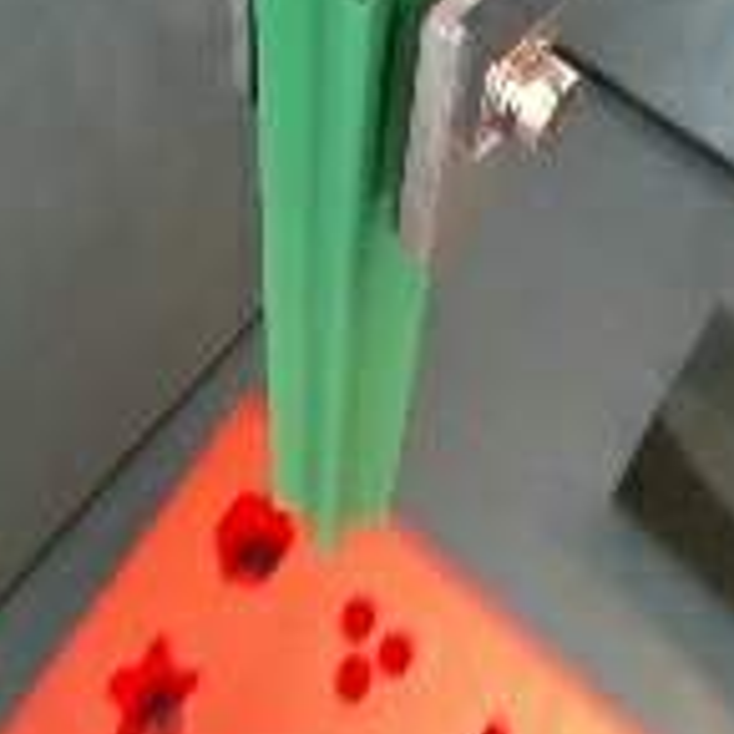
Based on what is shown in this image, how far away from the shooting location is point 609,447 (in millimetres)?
471

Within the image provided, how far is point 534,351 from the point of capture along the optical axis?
49.5 cm

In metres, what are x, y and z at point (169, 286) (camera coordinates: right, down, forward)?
(-0.113, -0.035, 0.447)

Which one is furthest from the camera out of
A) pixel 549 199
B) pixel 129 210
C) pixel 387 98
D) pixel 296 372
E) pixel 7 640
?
pixel 549 199

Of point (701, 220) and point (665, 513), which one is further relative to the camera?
point (701, 220)

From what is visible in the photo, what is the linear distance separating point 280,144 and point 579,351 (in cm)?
39.0

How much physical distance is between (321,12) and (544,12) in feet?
0.118

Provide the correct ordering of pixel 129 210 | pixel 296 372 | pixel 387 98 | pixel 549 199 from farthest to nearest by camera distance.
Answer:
pixel 549 199, pixel 129 210, pixel 296 372, pixel 387 98

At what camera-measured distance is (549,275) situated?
0.521 metres

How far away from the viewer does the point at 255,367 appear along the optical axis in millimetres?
476

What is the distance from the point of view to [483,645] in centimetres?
36.5

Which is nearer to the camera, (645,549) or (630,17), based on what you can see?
(645,549)

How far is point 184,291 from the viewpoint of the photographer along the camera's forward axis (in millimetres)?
453

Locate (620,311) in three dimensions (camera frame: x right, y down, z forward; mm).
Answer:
(159, -27, 513)

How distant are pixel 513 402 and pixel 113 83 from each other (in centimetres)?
26.7

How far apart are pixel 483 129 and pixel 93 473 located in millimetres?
366

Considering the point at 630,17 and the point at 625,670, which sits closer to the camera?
the point at 625,670

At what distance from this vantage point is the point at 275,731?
342mm

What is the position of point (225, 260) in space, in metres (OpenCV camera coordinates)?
(-0.085, -0.048, 0.468)

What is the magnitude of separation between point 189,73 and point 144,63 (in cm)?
2.8

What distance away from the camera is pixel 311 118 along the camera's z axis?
129 millimetres

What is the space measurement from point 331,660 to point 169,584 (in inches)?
3.10

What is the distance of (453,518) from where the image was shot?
44.5 centimetres
